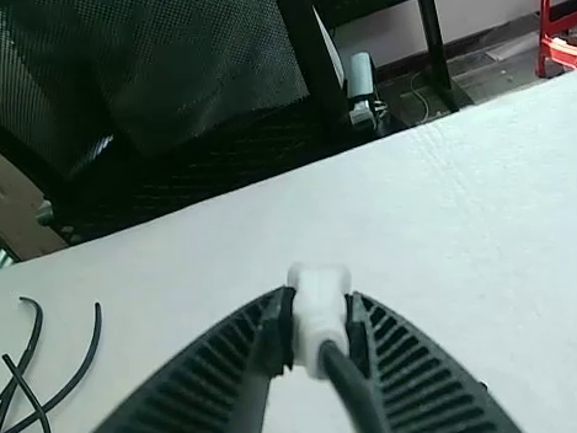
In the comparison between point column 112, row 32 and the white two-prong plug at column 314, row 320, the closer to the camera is the white two-prong plug at column 314, row 320.
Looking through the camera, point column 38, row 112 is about 77 cm away.
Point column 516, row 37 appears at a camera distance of 217 cm.
